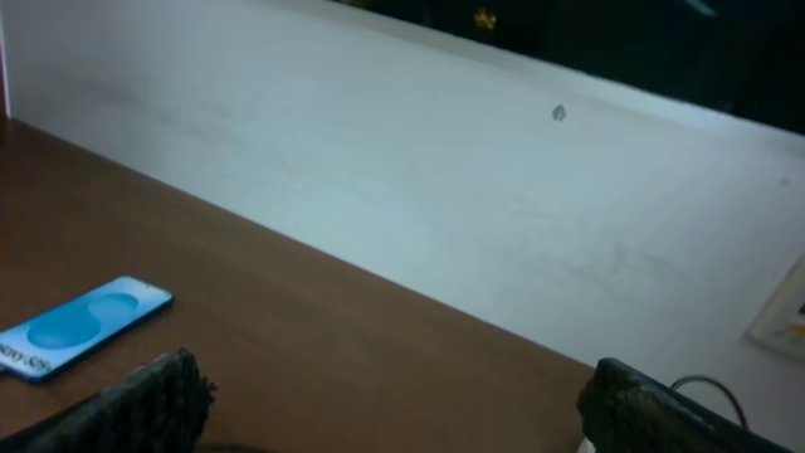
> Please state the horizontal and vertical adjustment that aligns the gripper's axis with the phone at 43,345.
It's 32.8 cm left and 18.3 cm down.
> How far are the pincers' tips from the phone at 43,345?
That's about 43.4 cm.
